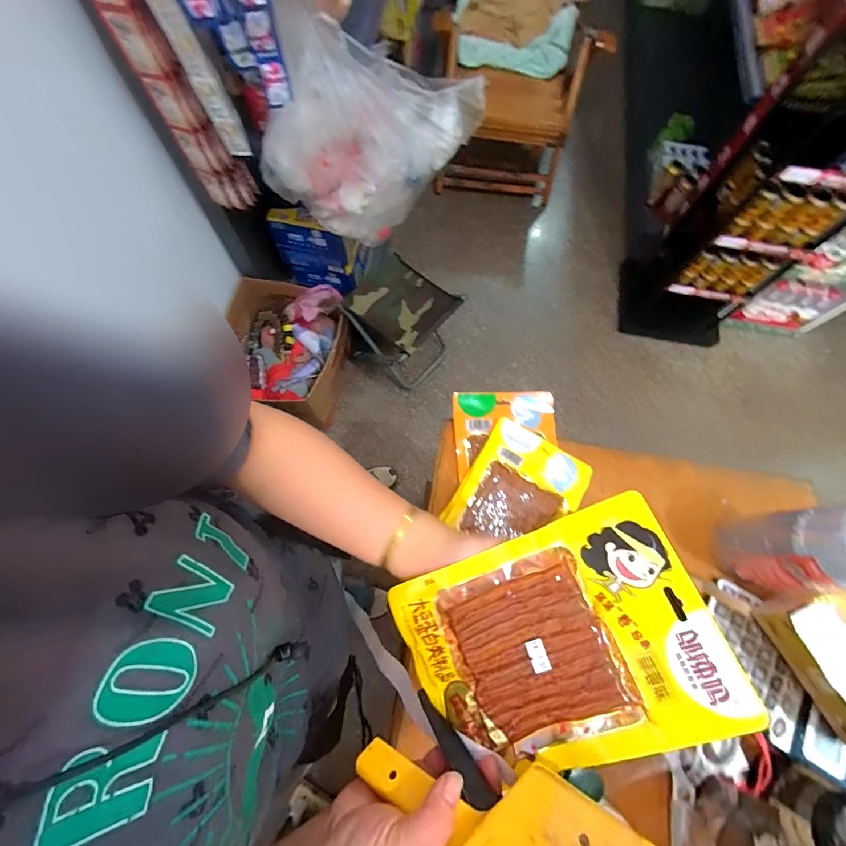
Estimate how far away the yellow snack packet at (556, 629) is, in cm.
29.3
